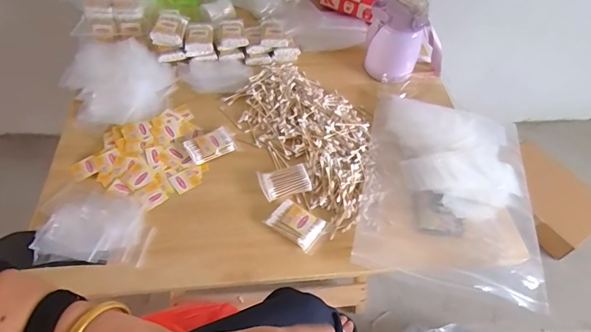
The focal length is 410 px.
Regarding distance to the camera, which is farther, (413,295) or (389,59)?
(413,295)

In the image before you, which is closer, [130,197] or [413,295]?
[130,197]

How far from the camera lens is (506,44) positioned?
1401 millimetres

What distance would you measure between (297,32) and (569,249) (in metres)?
1.001

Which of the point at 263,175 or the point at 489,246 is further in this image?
the point at 263,175

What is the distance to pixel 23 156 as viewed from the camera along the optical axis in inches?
49.48

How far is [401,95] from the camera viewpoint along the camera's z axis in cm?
83.6

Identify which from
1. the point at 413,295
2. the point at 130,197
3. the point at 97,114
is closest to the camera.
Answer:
the point at 130,197

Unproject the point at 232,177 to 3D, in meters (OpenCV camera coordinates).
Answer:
(-0.108, 0.019, 0.690)

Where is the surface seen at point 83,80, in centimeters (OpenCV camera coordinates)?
(-40.8, -16.3, 77.9)

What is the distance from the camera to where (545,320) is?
110.3 centimetres

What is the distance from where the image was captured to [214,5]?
0.941 m

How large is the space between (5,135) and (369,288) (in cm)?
123.0

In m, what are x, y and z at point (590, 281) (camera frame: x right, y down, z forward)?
(0.893, 0.349, 1.228)

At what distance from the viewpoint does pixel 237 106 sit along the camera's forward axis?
31.37 inches

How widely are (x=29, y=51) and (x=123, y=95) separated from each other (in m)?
0.288

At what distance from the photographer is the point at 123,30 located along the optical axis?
0.848 metres

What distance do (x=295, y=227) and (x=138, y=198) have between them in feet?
0.826

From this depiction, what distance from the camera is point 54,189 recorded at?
64.9cm

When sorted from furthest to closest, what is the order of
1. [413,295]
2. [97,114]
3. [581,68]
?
[581,68], [413,295], [97,114]

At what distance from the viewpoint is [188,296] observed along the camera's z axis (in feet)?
1.864

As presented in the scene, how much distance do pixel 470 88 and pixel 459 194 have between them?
93.5 centimetres

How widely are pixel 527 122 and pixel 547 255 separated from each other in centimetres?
57.2
